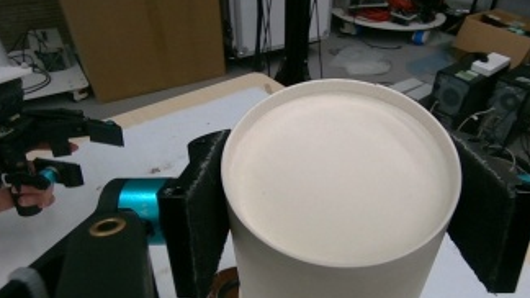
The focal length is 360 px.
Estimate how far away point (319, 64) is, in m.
2.51
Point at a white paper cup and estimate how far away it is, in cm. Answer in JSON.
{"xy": [341, 164], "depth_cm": 8.8}
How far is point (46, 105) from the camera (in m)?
1.84
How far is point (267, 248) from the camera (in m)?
0.07
